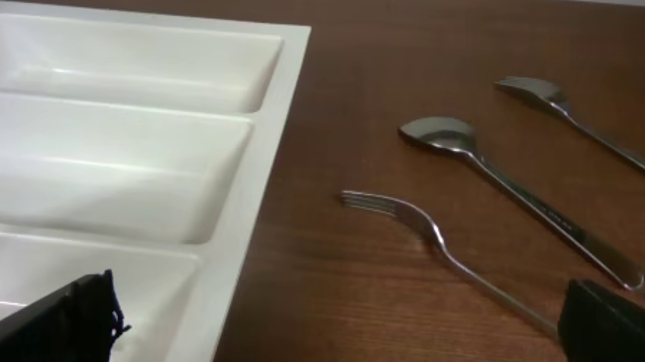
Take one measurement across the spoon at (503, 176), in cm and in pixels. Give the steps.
Actual size ≈ 17.7 cm
Opposite edges: (418, 119), (639, 269)
Size in the image = √((639 − 418)² + (269 − 119)²) = 267 px
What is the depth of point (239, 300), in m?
0.26
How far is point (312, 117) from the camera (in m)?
0.38
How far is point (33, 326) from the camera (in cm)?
7.0
